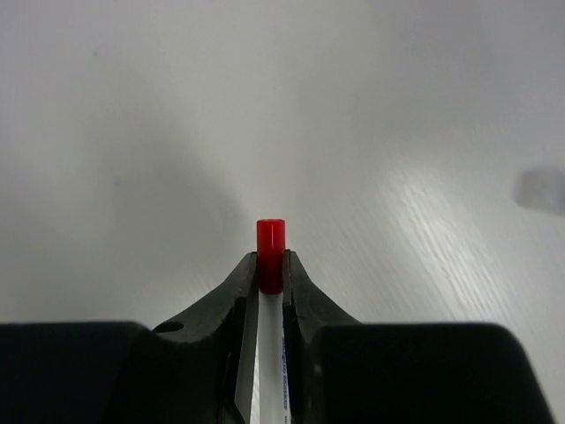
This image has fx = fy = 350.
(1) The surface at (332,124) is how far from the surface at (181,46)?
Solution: 0.101 m
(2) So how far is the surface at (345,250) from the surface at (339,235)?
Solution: 0.010 m
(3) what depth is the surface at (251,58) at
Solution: 0.204 m
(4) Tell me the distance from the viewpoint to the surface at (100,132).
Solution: 0.214 m
